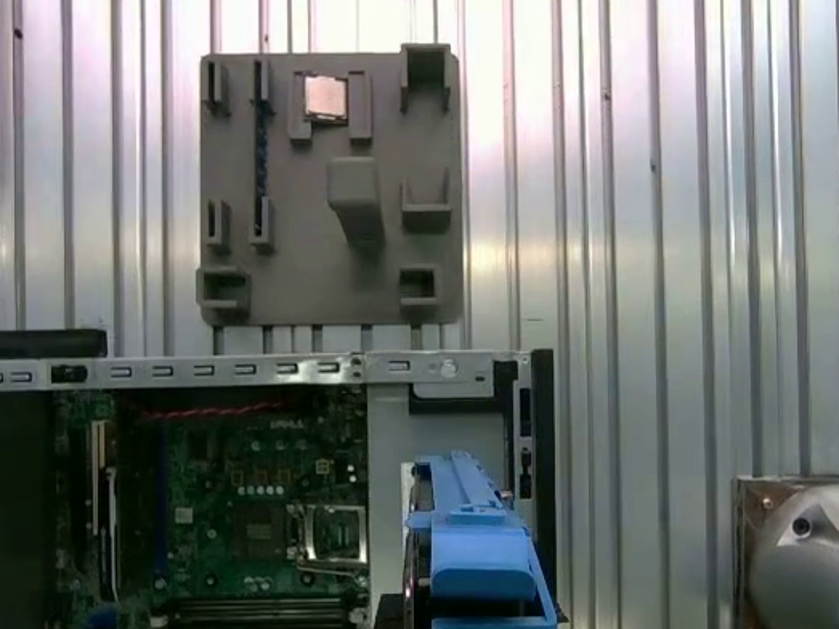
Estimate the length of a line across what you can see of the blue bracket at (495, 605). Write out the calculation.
Physical size ≈ 2.2 cm
Endpoints: (433, 612), (551, 599)
Size in the image = √((551 − 433)² + (612 − 599)²) = 119 px
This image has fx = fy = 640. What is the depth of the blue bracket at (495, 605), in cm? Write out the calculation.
Depth = focal length × physical size / size in the image = 640 × 2.2 / 119 = 11.8 cm
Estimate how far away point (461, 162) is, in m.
0.52
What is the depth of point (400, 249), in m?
0.51
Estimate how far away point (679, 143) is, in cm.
52.4
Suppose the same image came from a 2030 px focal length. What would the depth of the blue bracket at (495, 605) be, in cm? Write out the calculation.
Depth = focal length × physical size / size in the image = 2030 × 2.2 / 119 = 37.5 cm
